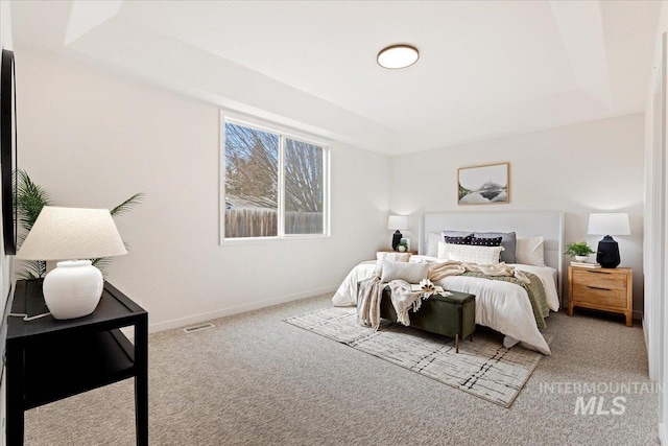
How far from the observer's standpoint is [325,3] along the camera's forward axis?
2.39 meters

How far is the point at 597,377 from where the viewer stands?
227 cm

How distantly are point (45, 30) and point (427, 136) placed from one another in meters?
4.74

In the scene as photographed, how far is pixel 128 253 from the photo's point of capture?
301 cm

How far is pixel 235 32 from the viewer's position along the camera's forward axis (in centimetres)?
274

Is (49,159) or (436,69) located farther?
(436,69)

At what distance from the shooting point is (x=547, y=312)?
3406mm

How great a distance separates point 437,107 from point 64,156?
4185mm

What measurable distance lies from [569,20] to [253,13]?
2.36m

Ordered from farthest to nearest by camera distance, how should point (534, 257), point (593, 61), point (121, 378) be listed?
point (534, 257) → point (593, 61) → point (121, 378)

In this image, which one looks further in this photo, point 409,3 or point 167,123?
point 167,123

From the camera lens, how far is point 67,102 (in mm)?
2736

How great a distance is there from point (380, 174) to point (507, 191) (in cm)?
213

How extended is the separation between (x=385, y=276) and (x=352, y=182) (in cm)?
242

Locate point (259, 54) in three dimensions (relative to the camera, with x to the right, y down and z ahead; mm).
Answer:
(-715, -1611, 3090)

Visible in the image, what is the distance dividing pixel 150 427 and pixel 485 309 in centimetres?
264

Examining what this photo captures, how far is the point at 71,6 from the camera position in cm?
226

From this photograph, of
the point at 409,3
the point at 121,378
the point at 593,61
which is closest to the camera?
the point at 121,378

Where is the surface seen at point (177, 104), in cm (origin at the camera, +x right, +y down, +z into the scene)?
(-163, -124, 338)

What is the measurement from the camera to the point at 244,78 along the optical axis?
3.49 meters

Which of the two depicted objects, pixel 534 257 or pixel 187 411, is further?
pixel 534 257

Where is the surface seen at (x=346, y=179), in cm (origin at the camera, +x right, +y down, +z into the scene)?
(20, -72, 530)

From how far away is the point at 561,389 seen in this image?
2.13 metres
